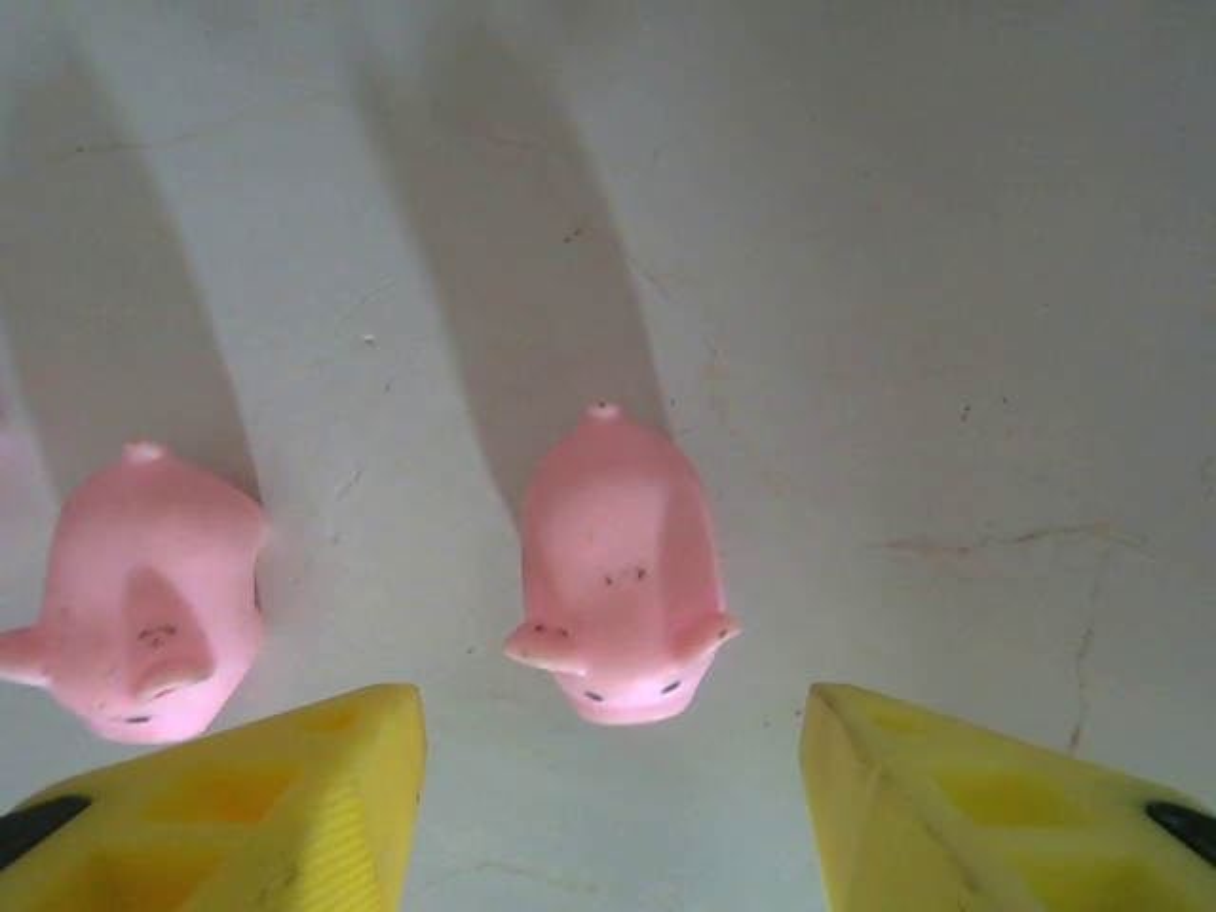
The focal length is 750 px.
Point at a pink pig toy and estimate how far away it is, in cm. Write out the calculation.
Location: (627, 626)
Endpoints: (553, 673), (693, 467)
Size in pixels = sqrt((693 - 553)**2 + (673 - 467)**2) = 249 px
True size ~ 3.6 cm
Depth = focal length * true size / size in pixels = 750 * 3.6 / 249 = 10.8 cm
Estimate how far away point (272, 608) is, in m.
0.135
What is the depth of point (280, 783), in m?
0.070
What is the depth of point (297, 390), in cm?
13.7
